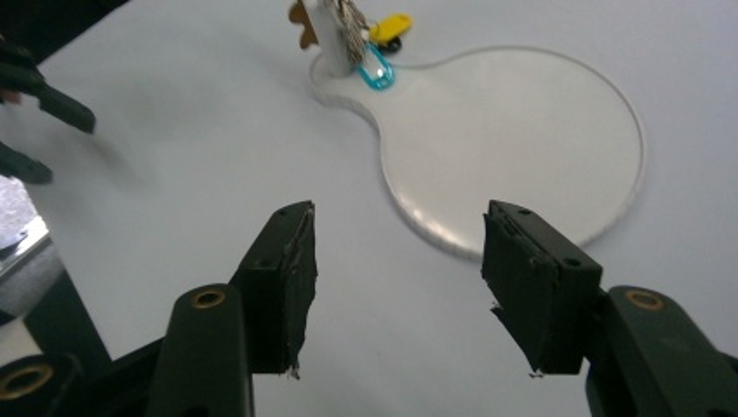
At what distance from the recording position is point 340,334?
240mm

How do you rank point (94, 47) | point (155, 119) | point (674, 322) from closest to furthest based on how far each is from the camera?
point (674, 322) → point (155, 119) → point (94, 47)

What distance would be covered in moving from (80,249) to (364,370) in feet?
0.854

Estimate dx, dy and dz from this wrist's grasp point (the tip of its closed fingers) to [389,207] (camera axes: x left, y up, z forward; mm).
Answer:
(-6, 7, 156)

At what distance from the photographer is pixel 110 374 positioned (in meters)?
0.061

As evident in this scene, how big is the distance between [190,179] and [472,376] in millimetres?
262

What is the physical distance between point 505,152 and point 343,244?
0.128 metres

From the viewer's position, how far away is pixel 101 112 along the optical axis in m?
0.377

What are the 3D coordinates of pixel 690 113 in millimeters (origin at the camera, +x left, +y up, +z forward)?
(-214, 63, 249)

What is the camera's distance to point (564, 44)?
293 millimetres

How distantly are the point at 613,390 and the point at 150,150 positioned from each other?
0.376m

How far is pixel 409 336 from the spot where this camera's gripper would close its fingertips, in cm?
13.9

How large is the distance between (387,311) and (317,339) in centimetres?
4.8

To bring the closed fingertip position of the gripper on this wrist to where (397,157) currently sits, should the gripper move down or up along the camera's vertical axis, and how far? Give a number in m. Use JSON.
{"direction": "up", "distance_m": 0.043}

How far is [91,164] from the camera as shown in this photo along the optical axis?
13.80 inches

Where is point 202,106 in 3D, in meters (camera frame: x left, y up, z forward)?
(0.154, 0.094, 0.350)

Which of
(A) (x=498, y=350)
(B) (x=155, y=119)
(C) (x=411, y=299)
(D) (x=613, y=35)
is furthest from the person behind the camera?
(B) (x=155, y=119)

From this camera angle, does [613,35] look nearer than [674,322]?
No

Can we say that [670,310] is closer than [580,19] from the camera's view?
Yes

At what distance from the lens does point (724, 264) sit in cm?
21.0

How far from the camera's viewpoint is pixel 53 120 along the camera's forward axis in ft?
1.270

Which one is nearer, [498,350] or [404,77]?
[498,350]

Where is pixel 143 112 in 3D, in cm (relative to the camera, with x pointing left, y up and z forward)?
(21.8, 9.3, 36.4)

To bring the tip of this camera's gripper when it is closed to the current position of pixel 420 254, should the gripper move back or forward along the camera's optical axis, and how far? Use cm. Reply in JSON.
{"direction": "forward", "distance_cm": 13.7}

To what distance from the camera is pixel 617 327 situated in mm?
63

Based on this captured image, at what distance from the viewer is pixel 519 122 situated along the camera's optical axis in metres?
0.268

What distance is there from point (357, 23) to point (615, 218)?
22.2 centimetres
